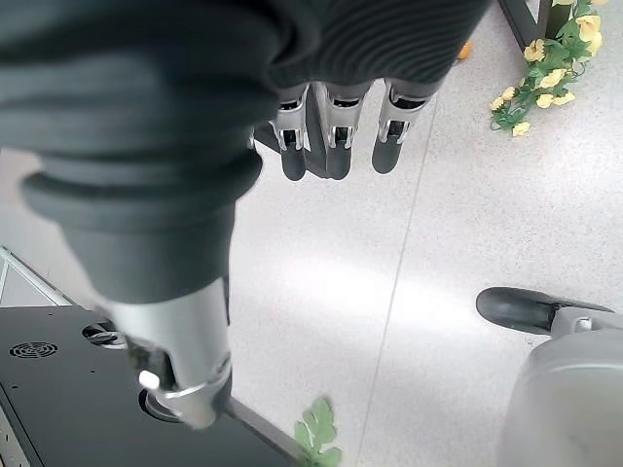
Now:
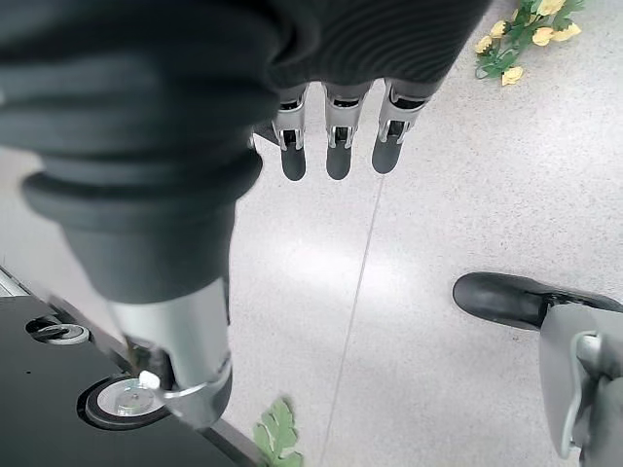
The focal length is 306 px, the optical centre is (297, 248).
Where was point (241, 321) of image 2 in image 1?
[283, 328]
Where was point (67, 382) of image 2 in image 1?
[127, 381]
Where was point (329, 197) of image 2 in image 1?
[365, 222]
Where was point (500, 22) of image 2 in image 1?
[510, 88]
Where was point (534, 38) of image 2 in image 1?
[538, 102]
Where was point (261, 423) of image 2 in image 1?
[301, 421]
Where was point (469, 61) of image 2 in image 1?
[485, 116]
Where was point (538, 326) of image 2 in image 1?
[548, 329]
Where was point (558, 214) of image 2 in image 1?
[562, 240]
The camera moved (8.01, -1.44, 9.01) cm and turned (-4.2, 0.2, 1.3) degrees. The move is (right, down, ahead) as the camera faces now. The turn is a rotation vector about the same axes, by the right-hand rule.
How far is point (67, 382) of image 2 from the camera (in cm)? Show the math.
Match in image 1: (127, 381)
Lens distortion: small
With the camera's turn undone = (127, 381) rotated by (4.2, -0.2, -1.3) degrees = (133, 359)
Disparity in x = 133 - 67 = 66 px
Pixels from centre = 133 - 297 = -164 px
Depth = (focal length * move right - pixels from centre * move ahead) / disparity = (306 * 8.01 - (-164) * 9.01) / 66 = (2451.06 - (-1477.64)) / 66 = 3928.7 / 66 = 59.5 cm
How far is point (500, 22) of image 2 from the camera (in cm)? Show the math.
Match in image 1: (510, 88)
Lens distortion: small
With the camera's turn undone = (510, 88) rotated by (4.2, -0.2, -1.3) degrees = (513, 54)
Disparity in y = 54 - 22 = 32 px
Pixels from centre = 54 - 248 = -194 px
Depth = (focal length * move down - pixels from centre * move ahead) / disparity = (306 * (-1.44) - (-194) * 9.01) / 32 = (-440.64 - (-1747.94)) / 32 = 1307.3 / 32 = 40.9 cm
